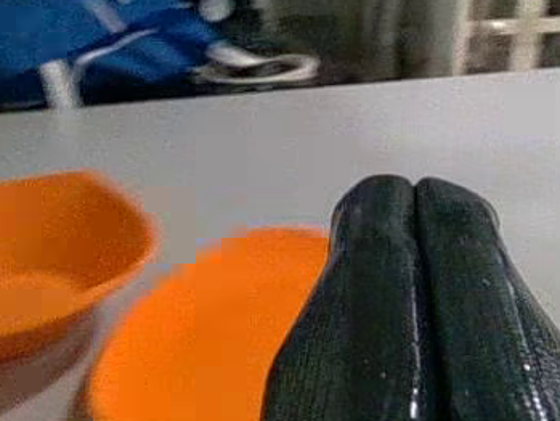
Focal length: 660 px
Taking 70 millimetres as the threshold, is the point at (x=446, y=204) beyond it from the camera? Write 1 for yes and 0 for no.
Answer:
1
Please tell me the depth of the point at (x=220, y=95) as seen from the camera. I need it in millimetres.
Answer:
Close to 895 millimetres.
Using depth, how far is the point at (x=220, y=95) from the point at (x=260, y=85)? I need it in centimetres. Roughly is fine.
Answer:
Roughly 6 centimetres in a straight line.
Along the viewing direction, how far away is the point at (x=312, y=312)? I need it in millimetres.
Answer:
Roughly 72 millimetres.
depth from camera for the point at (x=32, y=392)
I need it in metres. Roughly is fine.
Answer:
About 0.38 metres.
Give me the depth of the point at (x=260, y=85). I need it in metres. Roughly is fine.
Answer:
Estimated at 0.91 metres.
